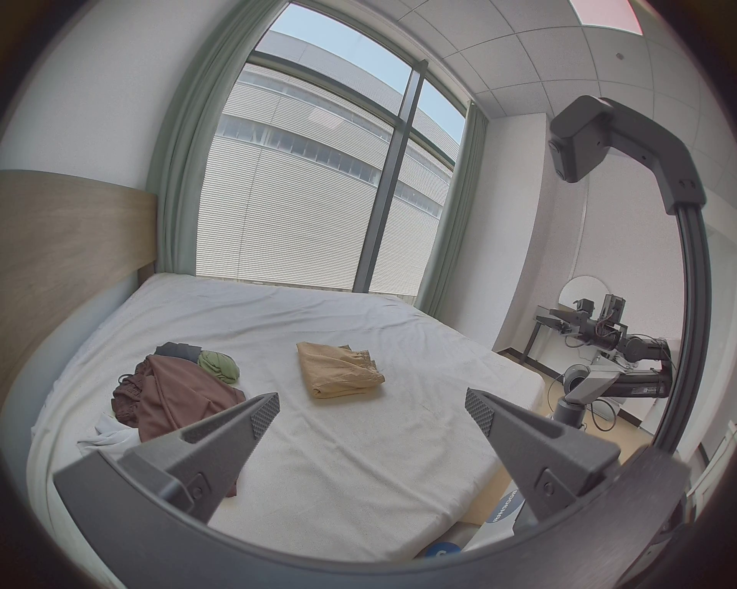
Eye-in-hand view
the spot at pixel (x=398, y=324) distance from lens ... 1.22 m
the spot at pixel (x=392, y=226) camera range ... 1.79 m
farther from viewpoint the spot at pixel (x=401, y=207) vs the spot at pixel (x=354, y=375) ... the spot at pixel (x=401, y=207)
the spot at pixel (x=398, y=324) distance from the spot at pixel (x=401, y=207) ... 1.17 m
